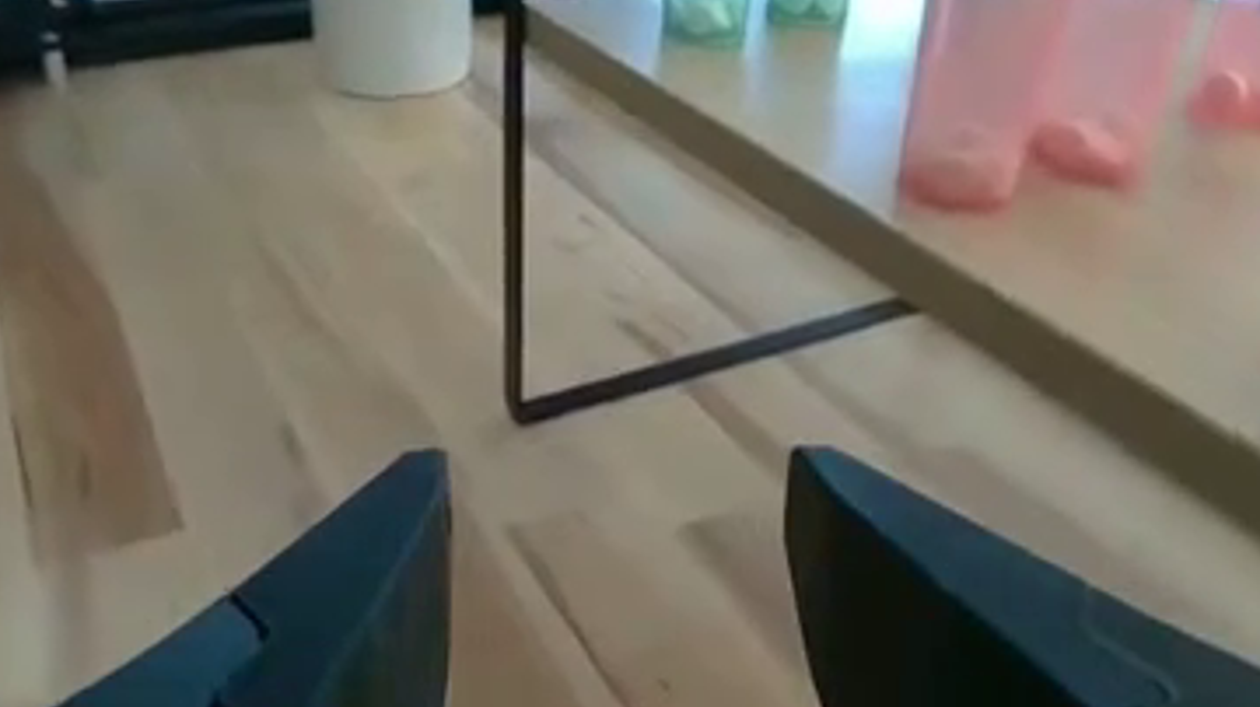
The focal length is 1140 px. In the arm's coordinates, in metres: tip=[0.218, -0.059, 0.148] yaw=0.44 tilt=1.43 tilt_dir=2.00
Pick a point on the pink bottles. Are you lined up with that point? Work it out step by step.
Pink bottles: pixel (1069, 1)
Going straight down, the gripper lands: below the picture
Error right in the picture ≈ 0.082 m
Error up in the picture ≈ 0.109 m
Picture right, in the arm's axes = (cos(yaw), sin(yaw)) = (cos(0.44), sin(0.44)) = (0.905, 0.426)
Picture up, in the arm's axes = (-sin(yaw), cos(yaw)) = (-0.426, 0.905)
Move = error right × picture right + error up × picture up = 0.082 × (0.905, 0.426) + 0.109 × (-0.426, 0.905) = (0.028, 0.134) m
New position = tip + move = (0.218, -0.059) + (0.028, 0.134) = (0.246, 0.075) m
Length of the move = √(0.028² + 0.134²) = 0.137 m
Lined up (within 0.02 m)? 0.137 ≥ 0.02, so no
